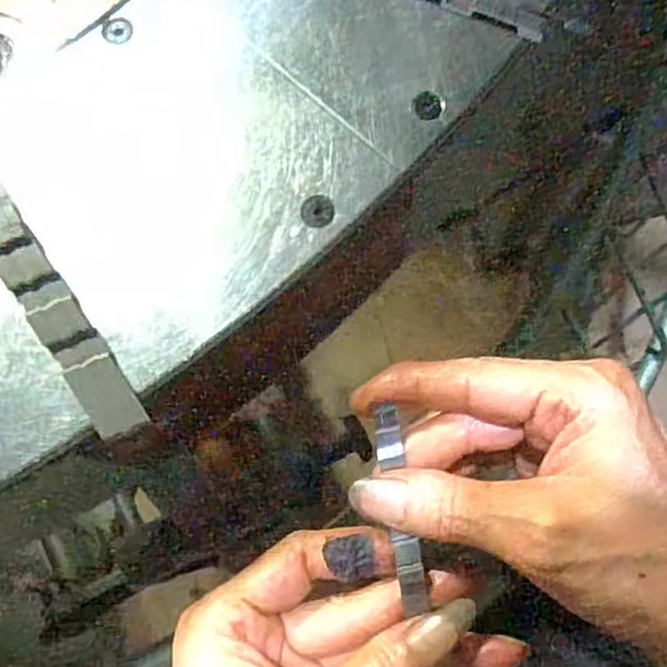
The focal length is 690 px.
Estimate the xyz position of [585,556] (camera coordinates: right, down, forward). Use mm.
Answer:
(76, 67, 204)

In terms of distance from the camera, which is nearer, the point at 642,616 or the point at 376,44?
the point at 642,616

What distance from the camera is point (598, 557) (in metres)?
0.204

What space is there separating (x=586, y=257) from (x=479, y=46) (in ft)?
1.661

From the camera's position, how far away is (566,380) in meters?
0.223

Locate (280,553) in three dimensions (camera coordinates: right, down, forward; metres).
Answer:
(-0.019, 0.080, 0.248)

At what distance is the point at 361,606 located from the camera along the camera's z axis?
0.247 meters

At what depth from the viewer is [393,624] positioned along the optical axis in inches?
9.60

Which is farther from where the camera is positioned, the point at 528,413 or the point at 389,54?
the point at 389,54

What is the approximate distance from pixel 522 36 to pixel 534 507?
0.166m

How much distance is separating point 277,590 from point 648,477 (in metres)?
0.132

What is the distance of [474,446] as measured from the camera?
0.246m

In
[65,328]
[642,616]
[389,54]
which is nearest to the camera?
[642,616]

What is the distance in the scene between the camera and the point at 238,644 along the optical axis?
0.770 feet

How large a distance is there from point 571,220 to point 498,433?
20.61 inches

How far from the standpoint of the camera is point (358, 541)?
248mm

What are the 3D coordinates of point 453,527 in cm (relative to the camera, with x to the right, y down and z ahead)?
(4.0, 6.4, 22.5)

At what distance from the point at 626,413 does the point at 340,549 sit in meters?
0.109

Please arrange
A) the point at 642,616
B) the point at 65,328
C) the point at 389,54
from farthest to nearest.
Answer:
the point at 389,54 > the point at 65,328 > the point at 642,616

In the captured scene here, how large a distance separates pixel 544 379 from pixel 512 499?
0.132 feet

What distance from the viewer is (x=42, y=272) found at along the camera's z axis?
234 millimetres

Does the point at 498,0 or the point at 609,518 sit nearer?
the point at 609,518

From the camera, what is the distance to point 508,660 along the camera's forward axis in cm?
24.2
